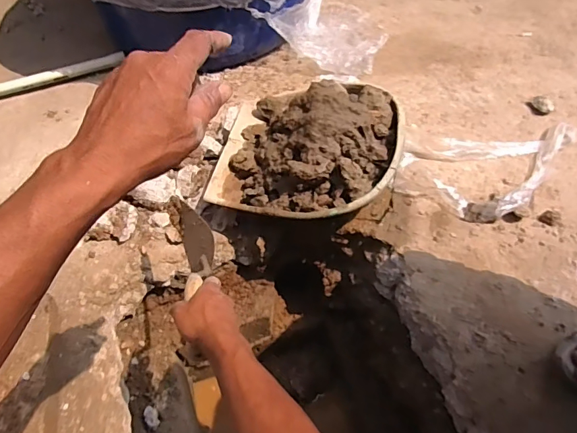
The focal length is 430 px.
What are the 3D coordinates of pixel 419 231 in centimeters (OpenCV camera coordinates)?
(25.8, 2.9, 88.1)

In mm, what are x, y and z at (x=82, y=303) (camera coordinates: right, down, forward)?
(-394, 167, 795)

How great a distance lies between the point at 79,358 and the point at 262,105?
0.669 metres

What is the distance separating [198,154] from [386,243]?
0.472m

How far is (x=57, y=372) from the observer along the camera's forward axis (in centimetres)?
70.8

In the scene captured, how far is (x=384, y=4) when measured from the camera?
1.512 meters

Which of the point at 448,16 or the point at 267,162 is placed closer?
the point at 267,162

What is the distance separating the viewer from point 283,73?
4.098 feet

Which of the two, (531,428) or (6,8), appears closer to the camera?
(531,428)

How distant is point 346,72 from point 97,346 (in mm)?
935

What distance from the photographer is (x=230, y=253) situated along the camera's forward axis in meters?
0.909

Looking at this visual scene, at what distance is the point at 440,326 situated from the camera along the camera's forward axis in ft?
2.481

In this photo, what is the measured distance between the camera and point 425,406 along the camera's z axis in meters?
0.798

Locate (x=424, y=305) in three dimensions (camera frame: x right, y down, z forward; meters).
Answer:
(0.237, 0.156, 0.783)

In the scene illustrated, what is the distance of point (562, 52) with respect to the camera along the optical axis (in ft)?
4.217

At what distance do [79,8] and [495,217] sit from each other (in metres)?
1.531

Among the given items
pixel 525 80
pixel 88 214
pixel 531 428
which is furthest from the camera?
pixel 525 80

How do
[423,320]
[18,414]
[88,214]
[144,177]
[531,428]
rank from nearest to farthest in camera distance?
[88,214] < [144,177] < [18,414] < [531,428] < [423,320]

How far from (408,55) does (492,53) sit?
0.753ft

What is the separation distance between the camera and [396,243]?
862 millimetres

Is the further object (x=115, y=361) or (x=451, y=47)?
(x=451, y=47)

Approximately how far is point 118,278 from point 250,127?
43.8 centimetres

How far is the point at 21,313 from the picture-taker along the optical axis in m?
0.219
